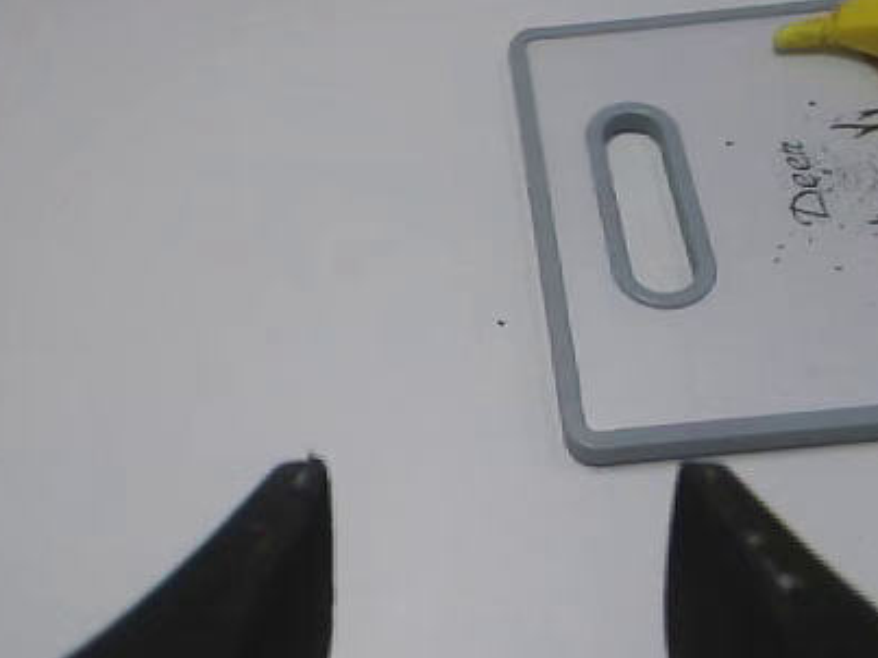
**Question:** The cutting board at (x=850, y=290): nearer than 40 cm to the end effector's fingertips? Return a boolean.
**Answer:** true

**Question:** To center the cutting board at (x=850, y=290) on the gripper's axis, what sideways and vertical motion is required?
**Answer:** right by 13.5 cm and down by 7.9 cm

